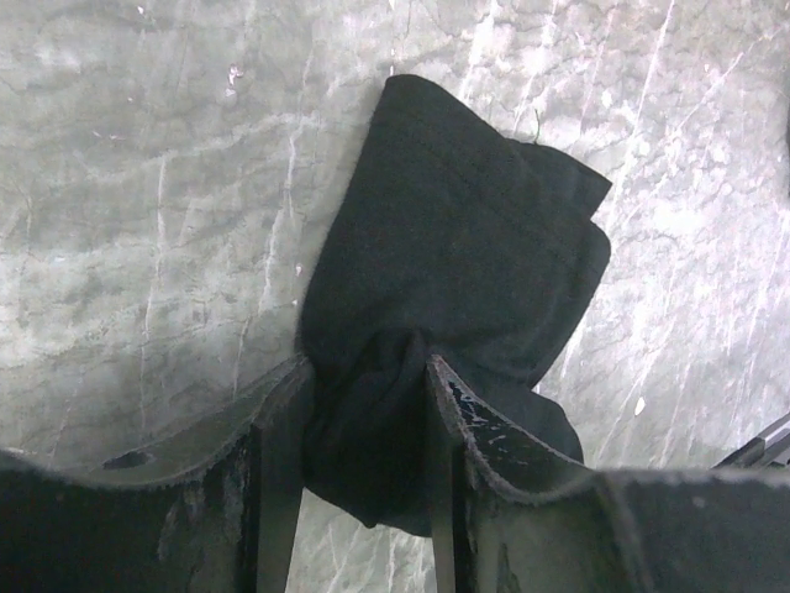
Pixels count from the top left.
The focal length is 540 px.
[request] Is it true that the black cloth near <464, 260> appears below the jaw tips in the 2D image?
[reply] No.
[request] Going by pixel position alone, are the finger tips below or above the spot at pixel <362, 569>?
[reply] In the photo, the finger tips are above the spot at pixel <362, 569>.
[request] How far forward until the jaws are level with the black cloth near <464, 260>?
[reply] I'd say 25 millimetres.
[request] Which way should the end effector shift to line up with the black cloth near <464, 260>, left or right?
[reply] The black cloth near <464, 260>? right.
